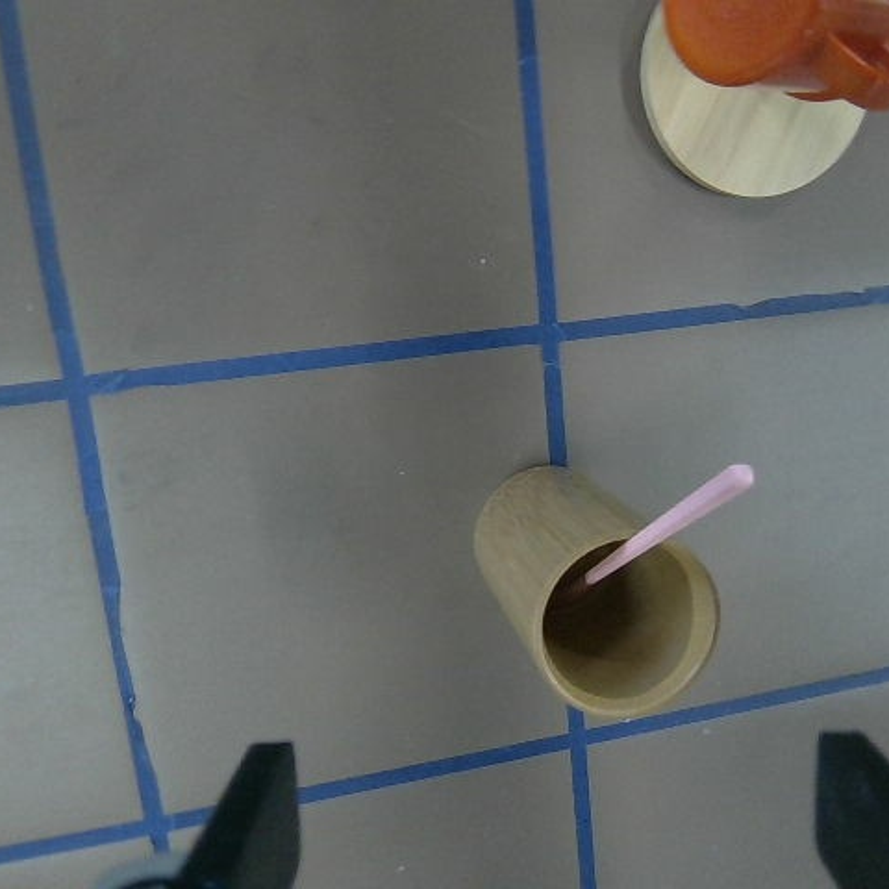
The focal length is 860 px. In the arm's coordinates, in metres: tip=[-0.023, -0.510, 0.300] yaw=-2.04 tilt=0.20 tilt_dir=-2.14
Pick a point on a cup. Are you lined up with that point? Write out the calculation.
Cup: pixel (621, 643)
Spot straight below the gripper: (396, 482)
Gap right in the picture ≈ 0.099 m
Gap up in the picture ≈ -0.072 m
Picture right, in the arm's axes = (cos(yaw), sin(yaw)) = (cos(-2.04), sin(-2.04)) = (-0.452, -0.892)
Picture up, in the arm's axes = (-sin(yaw), cos(yaw)) = (0.892, -0.452)
Move = gap right * picture right + gap up * picture up = 0.099 * (-0.452, -0.892) + (-0.072) * (0.892, -0.452) = (-0.109, -0.056) m
Goal = tip + move = (-0.023, -0.510) + (-0.109, -0.056) = (-0.132, -0.566) m
Length of the move = sqrt((-0.109)^2 + (-0.056)^2) = 0.123 m
Lined up (within 0.02 m)? 0.123 >= 0.02, so no
